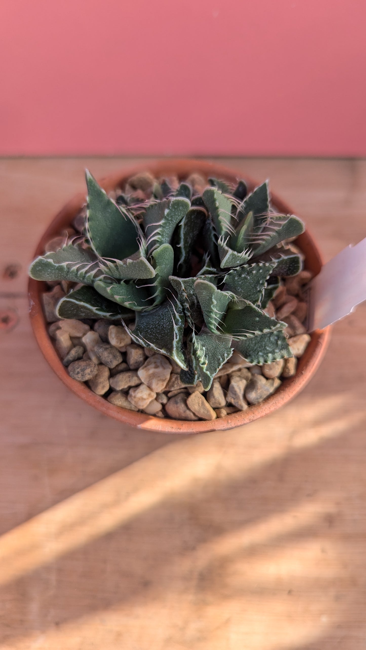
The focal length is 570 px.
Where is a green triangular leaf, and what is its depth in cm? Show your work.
Position in the image: (109, 225)
Edge pixels: (86, 171), (126, 257)
Size in the image = √((126 − 86)² + (257 − 171)²) = 95 px
Physical size ≈ 3.5 cm
Distance = focal length × physical size / size in the image = 570 × 3.5 / 95 = 21.0 cm
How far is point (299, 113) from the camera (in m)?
0.308
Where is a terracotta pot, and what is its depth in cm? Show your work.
Position in the image: (156, 422)
Edge pixels: (52, 222), (286, 401)
Size in the image = √((286 − 52)² + (401 − 222)²) = 295 px
Physical size ≈ 11.9 cm
Distance = focal length × physical size / size in the image = 570 × 11.9 / 295 = 23.0 cm
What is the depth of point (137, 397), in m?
0.222
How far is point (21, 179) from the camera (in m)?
0.291
